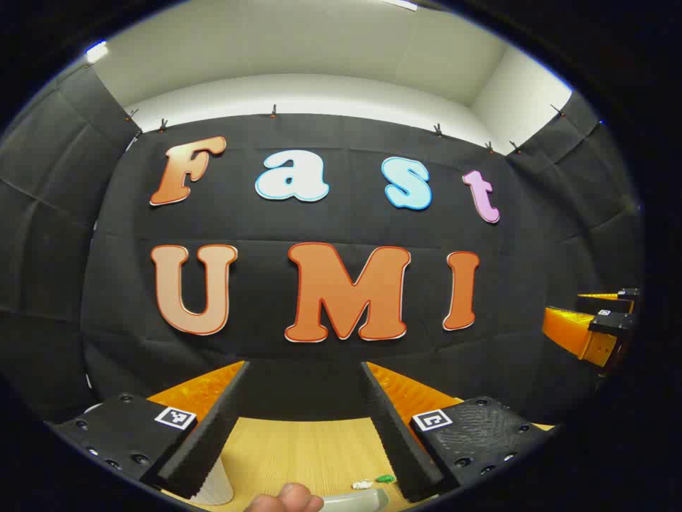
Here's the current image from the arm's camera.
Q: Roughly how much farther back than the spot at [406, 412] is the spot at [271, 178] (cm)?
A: 55.1
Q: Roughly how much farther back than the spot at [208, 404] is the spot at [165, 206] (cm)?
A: 47.2
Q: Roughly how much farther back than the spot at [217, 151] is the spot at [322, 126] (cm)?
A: 9.5
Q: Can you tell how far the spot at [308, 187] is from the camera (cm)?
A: 64.4
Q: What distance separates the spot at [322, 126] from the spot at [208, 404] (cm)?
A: 87.4
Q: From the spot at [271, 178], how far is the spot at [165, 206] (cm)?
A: 36.3
